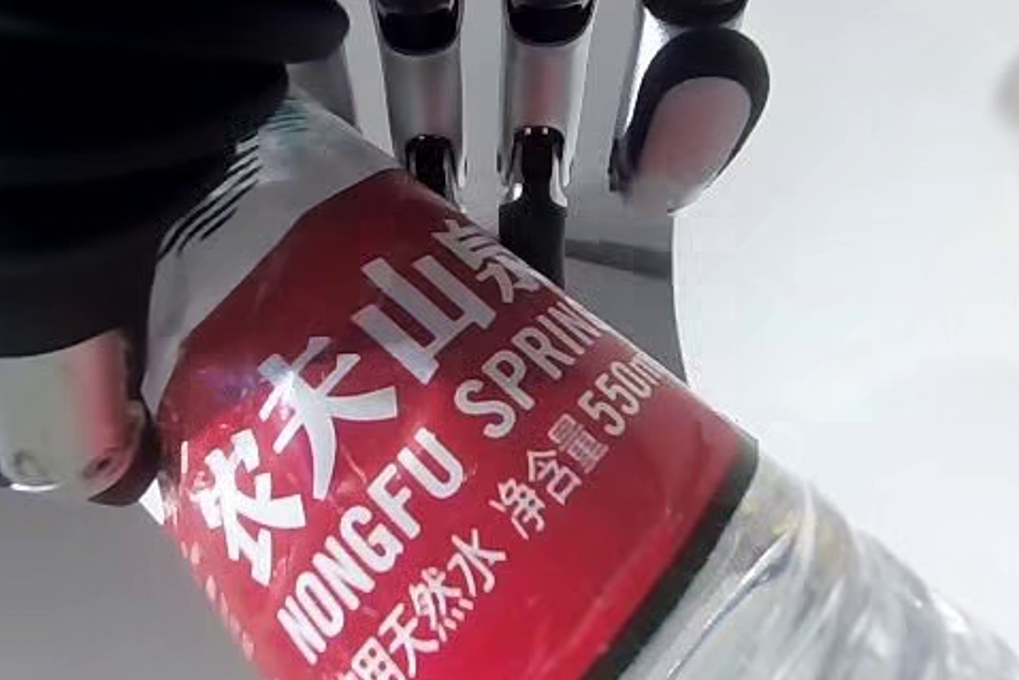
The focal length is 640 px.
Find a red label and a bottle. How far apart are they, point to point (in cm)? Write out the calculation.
Red label: pixel (435, 480), depth ≈ 7.7 cm
Bottle: pixel (484, 544), depth ≈ 7.6 cm
Gap in the image plane ≈ 0.9 cm
Depth gap = 7.7 − 7.6 = 0.1 cm
Distance = √(gap in the image plane² + depth gap²) = √(0.9² + 0.1²) = 0.9 cm
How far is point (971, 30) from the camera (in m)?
0.268
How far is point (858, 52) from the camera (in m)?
0.335
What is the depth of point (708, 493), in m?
0.078
